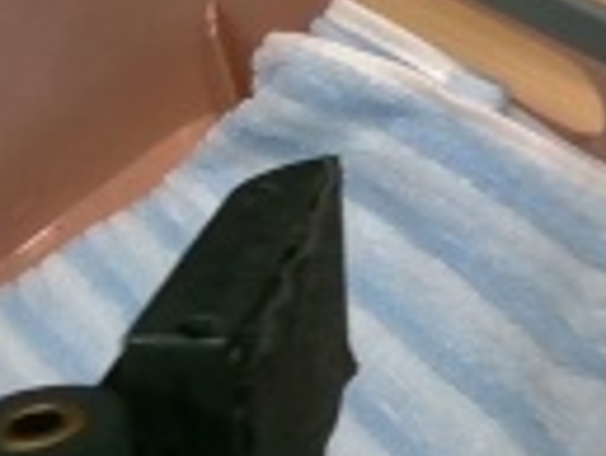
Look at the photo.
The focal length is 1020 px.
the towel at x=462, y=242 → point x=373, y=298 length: 2.5 cm
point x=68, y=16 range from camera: 26.7 cm
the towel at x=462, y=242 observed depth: 21.6 cm
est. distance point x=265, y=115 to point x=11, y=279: 8.3 cm
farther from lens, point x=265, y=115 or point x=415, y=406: point x=265, y=115
